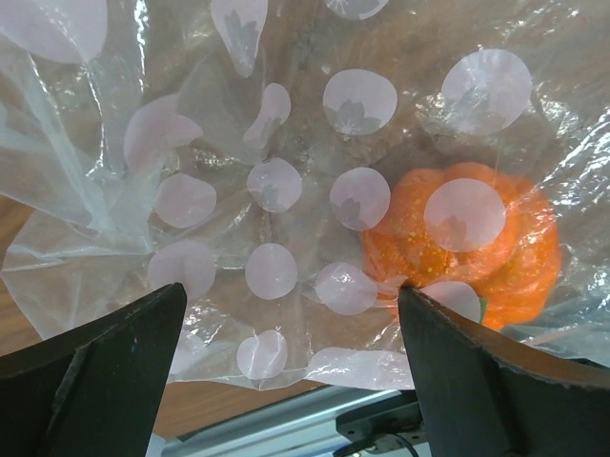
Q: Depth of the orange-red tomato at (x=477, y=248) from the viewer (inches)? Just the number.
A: 5.3
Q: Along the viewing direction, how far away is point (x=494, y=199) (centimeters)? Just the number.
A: 13.2
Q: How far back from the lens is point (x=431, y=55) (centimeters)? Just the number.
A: 13.1
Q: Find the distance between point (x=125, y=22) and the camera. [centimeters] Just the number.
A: 12.8
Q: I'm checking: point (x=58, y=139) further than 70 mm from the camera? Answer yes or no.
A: Yes.
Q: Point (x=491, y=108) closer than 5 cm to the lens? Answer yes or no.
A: No.
